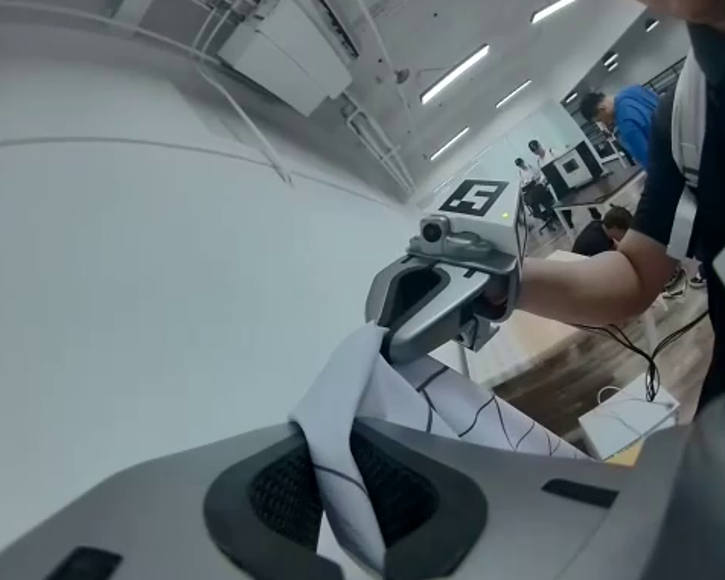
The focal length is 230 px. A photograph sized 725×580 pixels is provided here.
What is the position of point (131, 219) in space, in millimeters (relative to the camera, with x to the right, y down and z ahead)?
(-425, -139, 297)

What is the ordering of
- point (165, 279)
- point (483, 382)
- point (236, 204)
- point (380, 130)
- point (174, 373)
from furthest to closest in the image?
point (380, 130) → point (483, 382) → point (236, 204) → point (165, 279) → point (174, 373)

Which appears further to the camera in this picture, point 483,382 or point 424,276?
point 483,382

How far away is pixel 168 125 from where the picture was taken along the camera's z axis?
50.5 cm

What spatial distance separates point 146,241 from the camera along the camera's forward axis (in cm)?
30.8

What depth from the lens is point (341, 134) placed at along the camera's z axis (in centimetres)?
286.3

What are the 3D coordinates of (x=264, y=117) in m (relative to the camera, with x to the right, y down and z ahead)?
(-0.711, -1.339, 1.433)

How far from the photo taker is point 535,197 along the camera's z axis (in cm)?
335.1

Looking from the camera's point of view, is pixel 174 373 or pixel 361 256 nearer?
pixel 174 373

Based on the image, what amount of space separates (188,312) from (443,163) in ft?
21.525

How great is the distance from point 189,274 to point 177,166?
14.61 inches

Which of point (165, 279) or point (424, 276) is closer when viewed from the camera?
point (424, 276)

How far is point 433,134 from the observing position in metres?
4.875

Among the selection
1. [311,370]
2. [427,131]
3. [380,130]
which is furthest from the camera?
[427,131]

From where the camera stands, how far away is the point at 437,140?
16.294 ft

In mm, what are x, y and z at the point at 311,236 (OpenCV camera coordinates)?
(-186, -200, 826)

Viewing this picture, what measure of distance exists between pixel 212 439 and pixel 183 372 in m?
0.105

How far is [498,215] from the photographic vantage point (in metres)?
0.177

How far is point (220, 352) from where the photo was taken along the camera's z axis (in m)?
0.324

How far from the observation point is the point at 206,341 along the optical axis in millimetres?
315

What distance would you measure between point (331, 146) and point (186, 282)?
299.0 cm

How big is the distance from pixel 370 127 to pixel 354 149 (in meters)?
1.148

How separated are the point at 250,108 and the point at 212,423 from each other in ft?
6.609
